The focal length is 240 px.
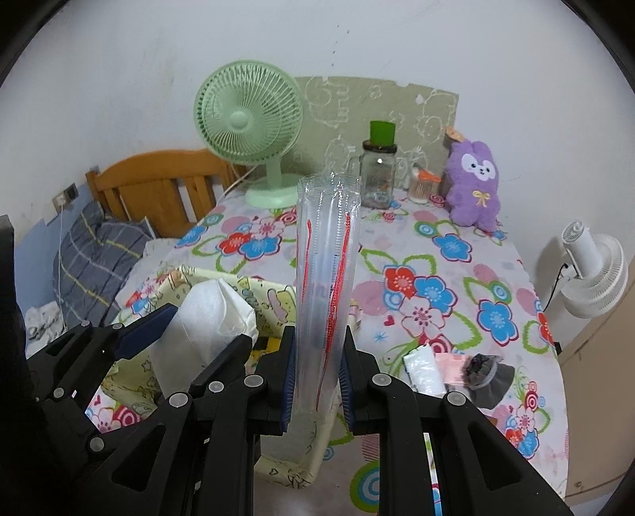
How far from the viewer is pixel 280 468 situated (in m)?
0.11

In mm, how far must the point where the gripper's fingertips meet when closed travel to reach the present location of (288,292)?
89

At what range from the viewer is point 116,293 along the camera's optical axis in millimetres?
636

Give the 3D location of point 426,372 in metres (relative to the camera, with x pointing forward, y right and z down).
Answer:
(0.229, 0.119, 0.108)

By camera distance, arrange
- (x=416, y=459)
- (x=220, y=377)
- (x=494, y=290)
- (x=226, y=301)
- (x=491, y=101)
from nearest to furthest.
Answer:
(x=416, y=459) → (x=220, y=377) → (x=226, y=301) → (x=494, y=290) → (x=491, y=101)

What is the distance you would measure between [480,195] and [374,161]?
0.24 meters

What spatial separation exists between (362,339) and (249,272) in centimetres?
20.1

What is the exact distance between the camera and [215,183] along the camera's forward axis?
708mm

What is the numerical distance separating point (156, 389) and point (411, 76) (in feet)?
2.36

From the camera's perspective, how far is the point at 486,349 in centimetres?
25.1

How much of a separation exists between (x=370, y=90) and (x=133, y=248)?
91.8 cm

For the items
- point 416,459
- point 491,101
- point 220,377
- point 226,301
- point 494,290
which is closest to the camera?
point 416,459

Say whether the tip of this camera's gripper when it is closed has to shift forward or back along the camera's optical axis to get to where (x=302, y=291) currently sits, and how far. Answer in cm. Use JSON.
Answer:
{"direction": "back", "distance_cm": 3.5}

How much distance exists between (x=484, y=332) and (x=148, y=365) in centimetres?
40.9

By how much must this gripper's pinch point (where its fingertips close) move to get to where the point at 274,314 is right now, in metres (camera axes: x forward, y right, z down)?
(0.105, -0.042, 0.005)

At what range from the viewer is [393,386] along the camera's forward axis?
0.07 metres

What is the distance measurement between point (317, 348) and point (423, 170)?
523mm

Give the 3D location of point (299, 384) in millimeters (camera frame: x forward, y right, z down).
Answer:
(104, -7, 52)

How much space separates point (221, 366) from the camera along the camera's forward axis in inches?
4.23

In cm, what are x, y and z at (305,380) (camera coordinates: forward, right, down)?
(10.2, -0.4, 4.9)

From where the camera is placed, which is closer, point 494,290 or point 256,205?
point 494,290

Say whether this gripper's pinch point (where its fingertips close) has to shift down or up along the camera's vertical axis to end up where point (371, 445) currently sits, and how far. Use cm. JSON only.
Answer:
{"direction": "down", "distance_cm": 13.1}

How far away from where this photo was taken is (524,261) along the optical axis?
0.60 metres

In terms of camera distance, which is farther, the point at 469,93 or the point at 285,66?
the point at 285,66

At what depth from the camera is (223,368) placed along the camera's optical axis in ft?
0.36

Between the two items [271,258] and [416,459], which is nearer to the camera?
[416,459]

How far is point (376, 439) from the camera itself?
0.634 feet
